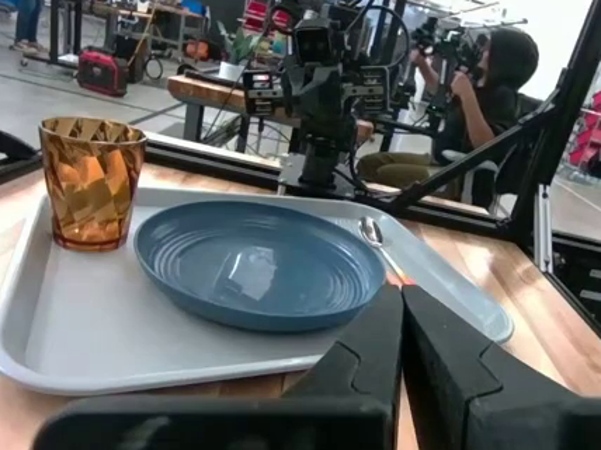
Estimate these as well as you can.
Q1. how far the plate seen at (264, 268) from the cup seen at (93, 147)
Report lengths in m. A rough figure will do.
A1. about 0.20 m

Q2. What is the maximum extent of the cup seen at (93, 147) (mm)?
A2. about 134 mm

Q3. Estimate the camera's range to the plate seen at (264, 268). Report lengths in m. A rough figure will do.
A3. about 0.50 m

